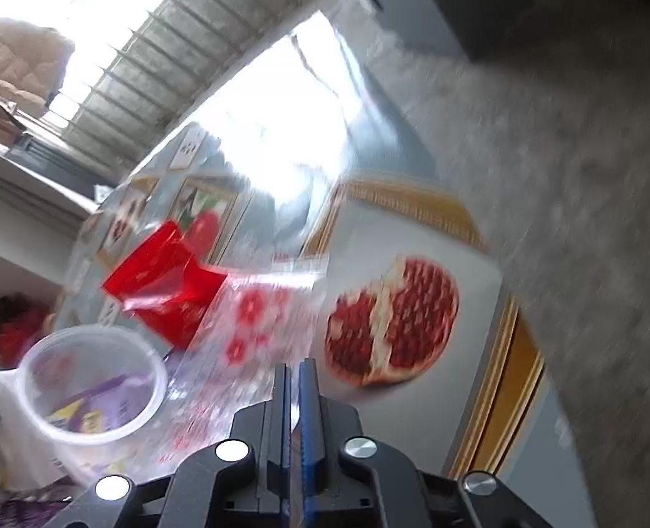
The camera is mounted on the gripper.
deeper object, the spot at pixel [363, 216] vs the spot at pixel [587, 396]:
The spot at pixel [587, 396].
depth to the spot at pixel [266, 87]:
13.5 inches.
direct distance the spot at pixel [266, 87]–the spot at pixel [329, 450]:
13.5 inches.
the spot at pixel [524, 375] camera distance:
4.6 inches.
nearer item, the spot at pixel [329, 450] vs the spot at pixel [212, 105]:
The spot at pixel [329, 450].
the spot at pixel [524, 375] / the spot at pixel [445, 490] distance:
2.4 inches.
